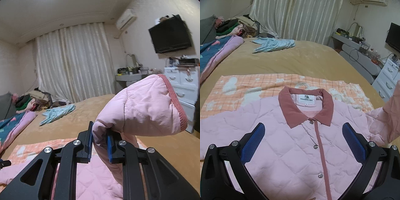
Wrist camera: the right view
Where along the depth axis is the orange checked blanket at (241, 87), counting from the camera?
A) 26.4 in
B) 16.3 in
B

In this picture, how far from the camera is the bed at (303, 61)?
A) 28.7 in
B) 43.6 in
A

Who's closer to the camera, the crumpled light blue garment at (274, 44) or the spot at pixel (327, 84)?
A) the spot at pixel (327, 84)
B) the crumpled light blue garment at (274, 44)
A

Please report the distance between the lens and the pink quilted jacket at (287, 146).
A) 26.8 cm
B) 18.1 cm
A

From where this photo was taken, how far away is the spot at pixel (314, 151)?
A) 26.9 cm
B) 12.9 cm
A

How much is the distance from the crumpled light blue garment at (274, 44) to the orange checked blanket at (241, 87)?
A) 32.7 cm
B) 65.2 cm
B

